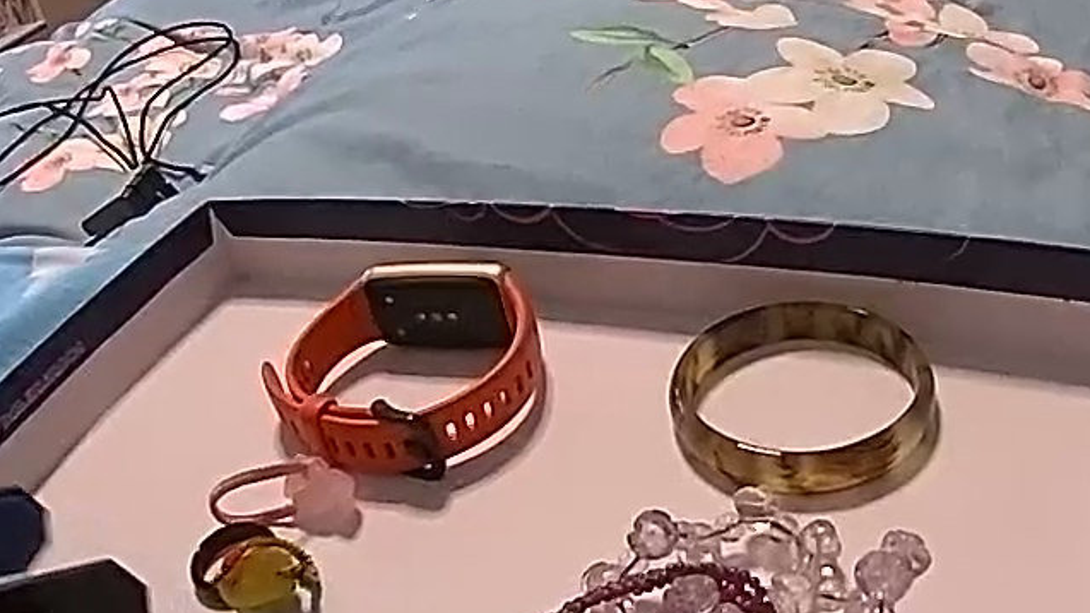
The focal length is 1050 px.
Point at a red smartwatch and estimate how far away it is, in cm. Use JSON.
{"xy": [421, 309], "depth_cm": 28.1}
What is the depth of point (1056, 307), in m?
0.230
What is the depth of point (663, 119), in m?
0.498
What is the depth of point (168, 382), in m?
0.308
